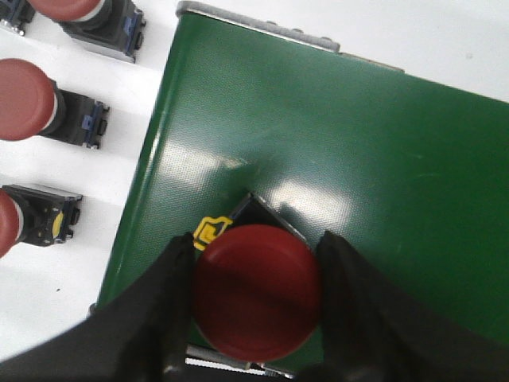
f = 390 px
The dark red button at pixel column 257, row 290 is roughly 0.038 meters across.
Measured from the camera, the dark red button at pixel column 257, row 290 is 0.114 meters away.
